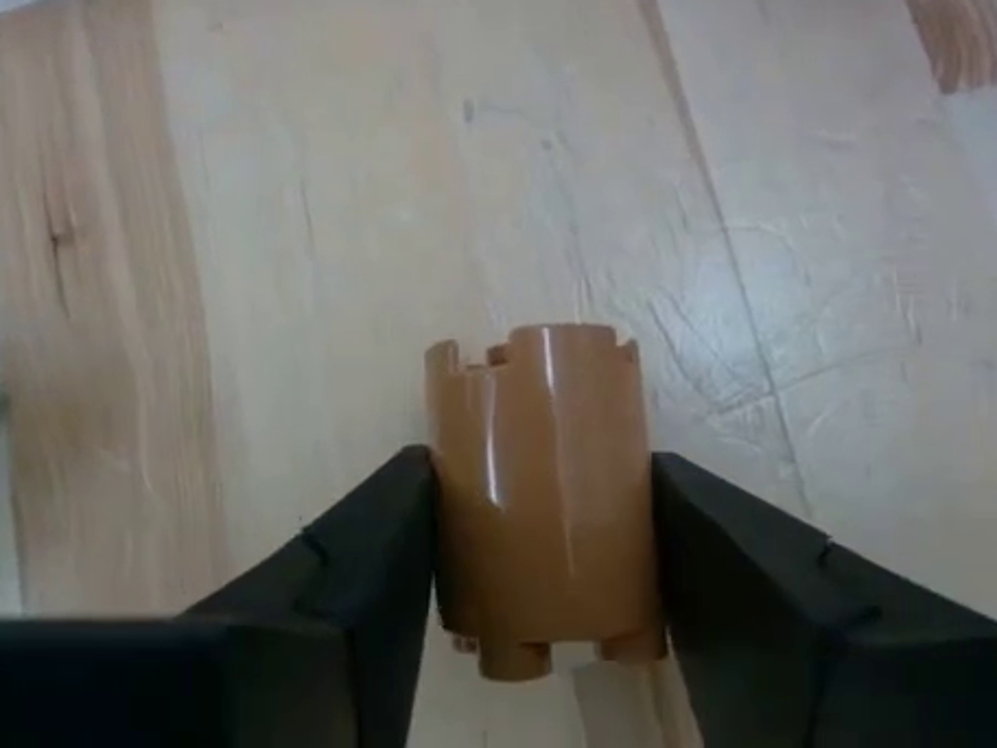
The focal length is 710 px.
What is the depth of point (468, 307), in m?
0.125
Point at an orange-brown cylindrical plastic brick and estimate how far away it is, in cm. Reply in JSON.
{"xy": [536, 416], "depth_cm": 9.1}
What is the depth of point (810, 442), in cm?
11.7
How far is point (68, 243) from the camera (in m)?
0.133
